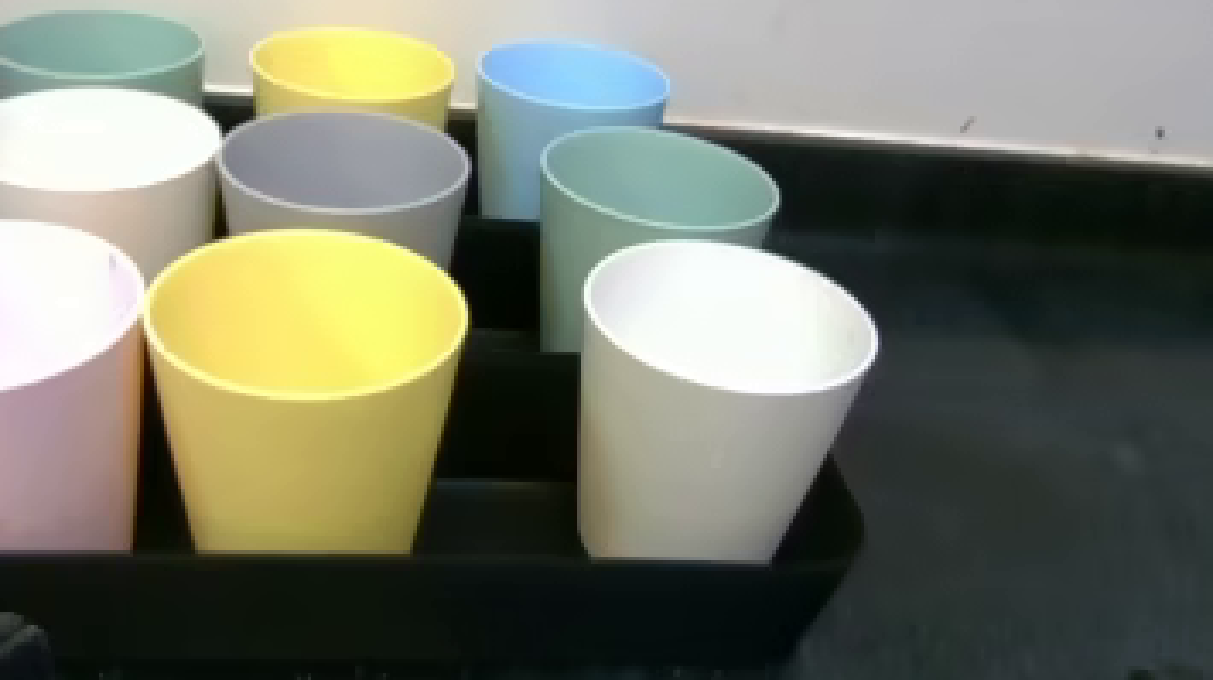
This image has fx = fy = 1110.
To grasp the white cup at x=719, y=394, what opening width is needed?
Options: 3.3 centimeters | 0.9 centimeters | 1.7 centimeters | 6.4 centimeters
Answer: 6.4 centimeters
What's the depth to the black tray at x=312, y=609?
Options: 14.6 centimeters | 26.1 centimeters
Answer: 26.1 centimeters
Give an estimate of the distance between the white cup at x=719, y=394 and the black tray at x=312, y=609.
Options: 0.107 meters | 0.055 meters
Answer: 0.107 meters
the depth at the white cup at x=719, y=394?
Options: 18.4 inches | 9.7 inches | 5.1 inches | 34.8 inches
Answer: 9.7 inches
